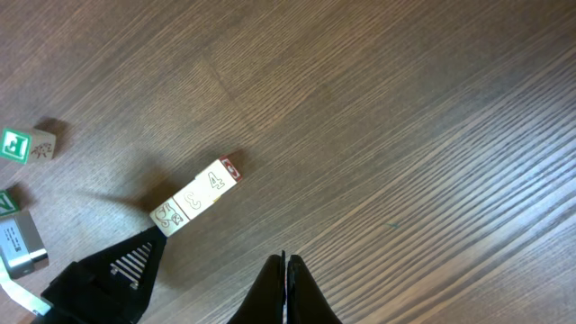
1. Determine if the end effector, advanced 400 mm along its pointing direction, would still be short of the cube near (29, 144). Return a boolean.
False
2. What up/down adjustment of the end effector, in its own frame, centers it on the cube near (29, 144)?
It's 33 mm down in the gripper's frame.
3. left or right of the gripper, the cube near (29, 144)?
Pretty sure it's left.
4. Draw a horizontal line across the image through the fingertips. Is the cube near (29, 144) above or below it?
The cube near (29, 144) appears above the fingertips in the image.
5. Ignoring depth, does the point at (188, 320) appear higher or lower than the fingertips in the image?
In the image, the point at (188, 320) appears lower than the fingertips.
